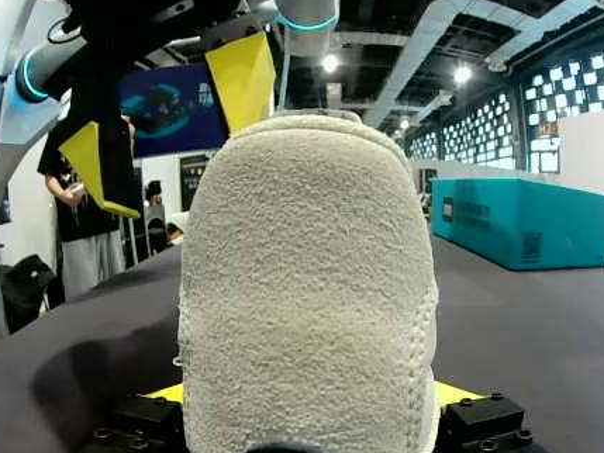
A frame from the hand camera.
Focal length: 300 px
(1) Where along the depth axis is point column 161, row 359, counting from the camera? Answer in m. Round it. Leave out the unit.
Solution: 0.2
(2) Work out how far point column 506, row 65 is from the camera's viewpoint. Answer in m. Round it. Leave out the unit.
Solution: 5.0
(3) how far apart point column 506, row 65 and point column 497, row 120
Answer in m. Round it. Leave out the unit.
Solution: 1.5
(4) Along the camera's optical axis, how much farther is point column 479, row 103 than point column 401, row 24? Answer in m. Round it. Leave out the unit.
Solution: 1.4
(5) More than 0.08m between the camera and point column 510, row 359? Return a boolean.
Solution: true
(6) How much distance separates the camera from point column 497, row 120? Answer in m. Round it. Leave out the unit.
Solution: 5.5
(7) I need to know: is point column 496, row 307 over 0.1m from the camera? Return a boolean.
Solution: true
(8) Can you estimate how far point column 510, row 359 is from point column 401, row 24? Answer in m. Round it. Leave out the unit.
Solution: 6.1
